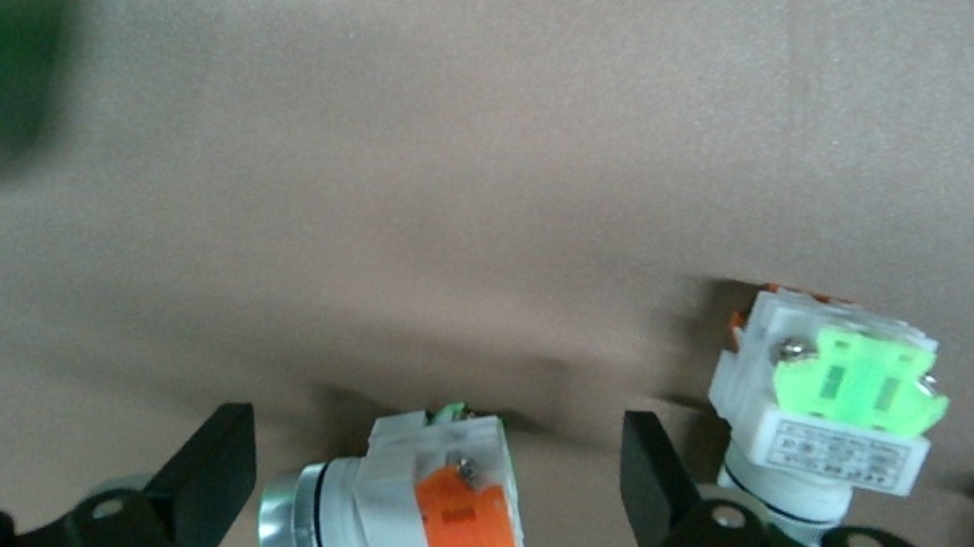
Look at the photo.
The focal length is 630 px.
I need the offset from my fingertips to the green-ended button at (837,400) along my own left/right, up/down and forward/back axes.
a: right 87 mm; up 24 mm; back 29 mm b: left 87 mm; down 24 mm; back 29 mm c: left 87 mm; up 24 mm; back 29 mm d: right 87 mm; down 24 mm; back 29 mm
a
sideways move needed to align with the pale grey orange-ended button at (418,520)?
Left 4 mm.
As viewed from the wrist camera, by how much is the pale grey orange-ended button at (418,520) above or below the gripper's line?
Down 7 mm.
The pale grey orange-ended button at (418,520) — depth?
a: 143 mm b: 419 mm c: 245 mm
a
